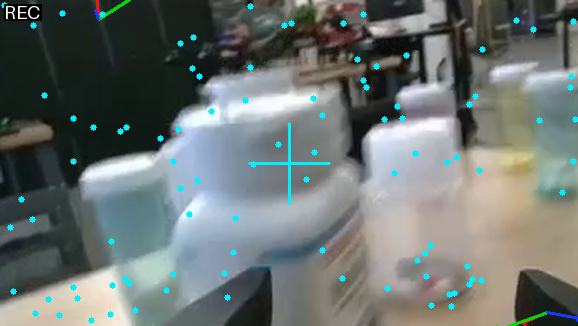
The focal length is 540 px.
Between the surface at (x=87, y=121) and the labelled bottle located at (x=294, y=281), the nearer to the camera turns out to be the labelled bottle located at (x=294, y=281).
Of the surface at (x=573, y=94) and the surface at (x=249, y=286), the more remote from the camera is the surface at (x=573, y=94).
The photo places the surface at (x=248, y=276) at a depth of 10.0 cm.
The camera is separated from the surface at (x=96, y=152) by 372.2 cm.
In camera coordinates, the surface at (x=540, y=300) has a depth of 8.9 cm.
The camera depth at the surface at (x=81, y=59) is 362.2 cm.
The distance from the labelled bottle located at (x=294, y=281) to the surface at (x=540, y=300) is 5.1 cm.
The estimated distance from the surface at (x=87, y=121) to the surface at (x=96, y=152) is 21.0 cm.
